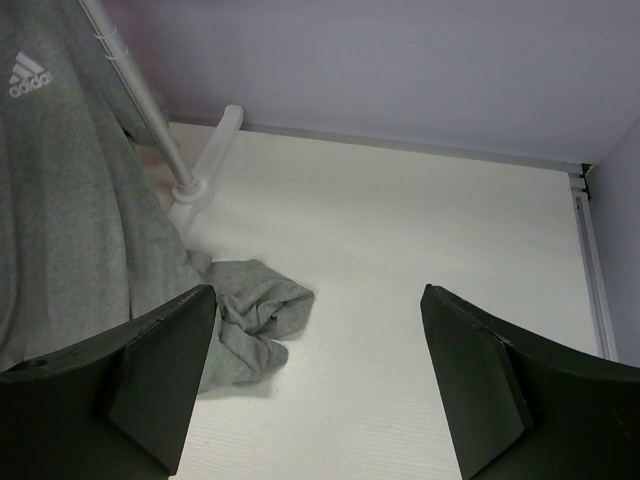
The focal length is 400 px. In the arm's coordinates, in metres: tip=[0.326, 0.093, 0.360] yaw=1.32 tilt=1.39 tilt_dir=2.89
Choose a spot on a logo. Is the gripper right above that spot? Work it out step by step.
Logo: at (30, 77)
Where the gripper would land: (324, 414)
Error right in the picture ≈ -0.305 m
Error up in the picture ≈ 0.296 m
Picture right, in the arm's axes = (cos(yaw), sin(yaw)) = (cos(1.32), sin(1.32)) = (0.248, 0.969)
Picture up, in the arm's axes = (-sin(yaw), cos(yaw)) = (-0.969, 0.248)
Move = error right × picture right + error up × picture up = -0.305 × (0.248, 0.969) + 0.296 × (-0.969, 0.248) = (-0.362, -0.222) m
Goal = tip + move = (0.326, 0.093) + (-0.362, -0.222) = (-0.036, -0.129) m
Length of the move = √((-0.362)² + (-0.222)²) = 0.425 m
Lined up (within 0.02 m)? 0.425 ≥ 0.02, so no
